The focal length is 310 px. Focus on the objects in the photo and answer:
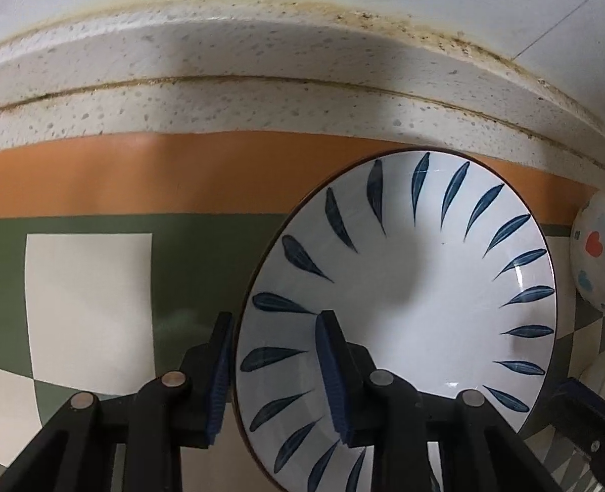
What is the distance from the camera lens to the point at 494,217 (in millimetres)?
150

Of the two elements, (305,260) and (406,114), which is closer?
(305,260)

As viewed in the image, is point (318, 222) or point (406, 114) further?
point (406, 114)

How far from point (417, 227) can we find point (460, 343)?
2.87 inches

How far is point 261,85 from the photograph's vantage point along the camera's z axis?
6.35 inches

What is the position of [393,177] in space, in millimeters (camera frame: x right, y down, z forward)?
(42, -31, 135)

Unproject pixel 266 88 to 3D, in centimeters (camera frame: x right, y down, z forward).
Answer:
(-1.9, -9.1, 16.2)

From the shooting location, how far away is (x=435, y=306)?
154 mm

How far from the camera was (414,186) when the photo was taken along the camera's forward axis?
139mm

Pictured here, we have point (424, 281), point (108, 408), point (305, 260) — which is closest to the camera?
point (108, 408)

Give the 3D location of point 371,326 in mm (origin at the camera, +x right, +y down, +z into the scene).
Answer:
(33, 38, 143)

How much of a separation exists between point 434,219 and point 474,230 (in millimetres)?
29

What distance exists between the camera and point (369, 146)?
171mm

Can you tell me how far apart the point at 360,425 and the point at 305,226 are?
7.8 cm

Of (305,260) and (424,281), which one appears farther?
(424,281)

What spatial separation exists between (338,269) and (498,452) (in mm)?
99

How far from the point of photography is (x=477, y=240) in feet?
0.51

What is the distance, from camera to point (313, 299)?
0.13 m

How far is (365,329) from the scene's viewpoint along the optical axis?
142mm

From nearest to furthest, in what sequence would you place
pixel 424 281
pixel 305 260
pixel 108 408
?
pixel 108 408 → pixel 305 260 → pixel 424 281

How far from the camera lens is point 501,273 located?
6.18 inches

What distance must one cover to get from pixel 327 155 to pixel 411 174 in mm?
49

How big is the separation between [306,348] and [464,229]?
10.3cm
